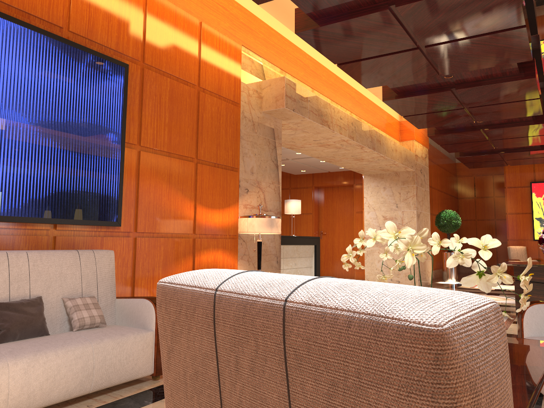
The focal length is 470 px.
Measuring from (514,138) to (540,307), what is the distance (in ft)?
25.5

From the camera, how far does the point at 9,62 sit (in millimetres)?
3311

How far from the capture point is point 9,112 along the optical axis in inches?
130

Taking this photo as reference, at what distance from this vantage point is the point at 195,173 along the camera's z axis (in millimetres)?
5035

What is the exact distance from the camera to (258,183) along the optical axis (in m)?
6.11

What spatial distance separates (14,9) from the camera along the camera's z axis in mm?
3443

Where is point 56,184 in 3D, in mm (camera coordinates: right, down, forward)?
(-1632, -4, 3566)

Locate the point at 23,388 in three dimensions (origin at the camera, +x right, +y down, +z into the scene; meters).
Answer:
(-1.35, 1.11, 2.57)

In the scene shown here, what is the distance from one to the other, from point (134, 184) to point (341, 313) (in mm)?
4042

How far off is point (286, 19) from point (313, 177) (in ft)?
25.7

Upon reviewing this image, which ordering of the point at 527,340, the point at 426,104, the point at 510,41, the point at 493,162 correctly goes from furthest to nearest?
the point at 493,162, the point at 426,104, the point at 510,41, the point at 527,340

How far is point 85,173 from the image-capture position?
3.79 m

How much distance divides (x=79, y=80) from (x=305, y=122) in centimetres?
366

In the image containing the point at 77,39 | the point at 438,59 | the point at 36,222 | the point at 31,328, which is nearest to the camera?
the point at 31,328

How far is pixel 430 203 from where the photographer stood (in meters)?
13.7

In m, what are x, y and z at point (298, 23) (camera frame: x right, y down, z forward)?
(0.29, -1.77, 5.14)

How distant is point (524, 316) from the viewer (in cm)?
338

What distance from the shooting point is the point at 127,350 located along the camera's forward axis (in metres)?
3.18

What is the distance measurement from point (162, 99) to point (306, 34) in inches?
68.6

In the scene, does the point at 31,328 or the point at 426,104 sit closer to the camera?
the point at 31,328

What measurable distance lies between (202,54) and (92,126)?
1.79 meters

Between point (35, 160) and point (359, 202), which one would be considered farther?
point (359, 202)

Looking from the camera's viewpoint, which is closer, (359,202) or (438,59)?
(438,59)
